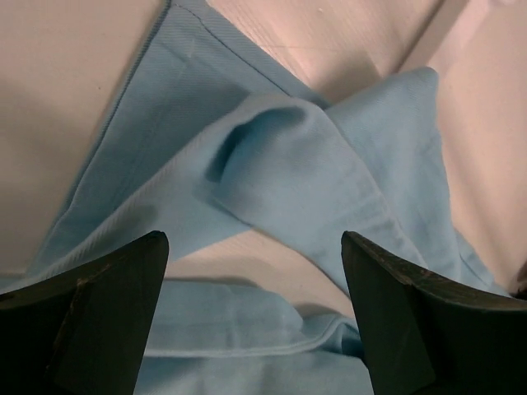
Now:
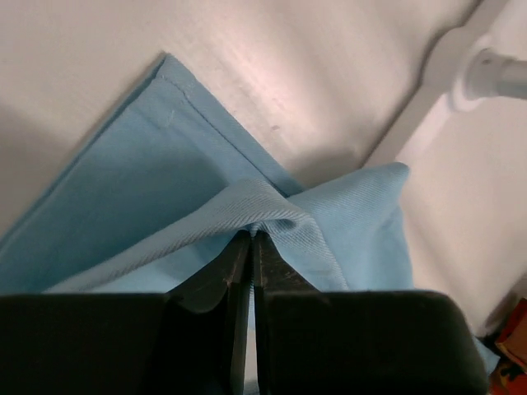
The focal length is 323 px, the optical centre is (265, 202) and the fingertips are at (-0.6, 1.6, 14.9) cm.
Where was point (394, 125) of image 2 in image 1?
[431, 24]
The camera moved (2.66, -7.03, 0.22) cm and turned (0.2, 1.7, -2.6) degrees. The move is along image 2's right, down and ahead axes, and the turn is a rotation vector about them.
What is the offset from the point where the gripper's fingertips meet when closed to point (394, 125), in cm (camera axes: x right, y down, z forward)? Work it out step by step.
Same point in image 1: (431, 24)
Lens distortion: small
Corrected for the turn = (431, 24) rotated by (-0.2, -1.7, 2.6) degrees = (426, 35)
Shift in y = 35 − 125 = -90 px
Pixels from centre = 35 − 202 = -167 px
Depth = (focal length × move down − pixels from centre × move ahead) / shift = (323 × (-7.03) − (-167) × 0.22) / (-90) = (-2270.69 − (-36.74)) / (-90) = -2233.95 / (-90) = 24.8 cm
Right of the camera = (x − centre x) × depth / focal length = (394 − 265) × 24.8 / 323 = 9.9 cm
Down from the camera = (y − centre y) × depth / focal length = (125 − 202) × 24.8 / 323 = -5.9 cm
From the fingertips = (right, down, depth) − fingertips = (9.9, -5.9, 24.8) − (-0.6, 1.6, 14.9) = (10.5, -7.5, 9.9) cm
Between the fingers? no
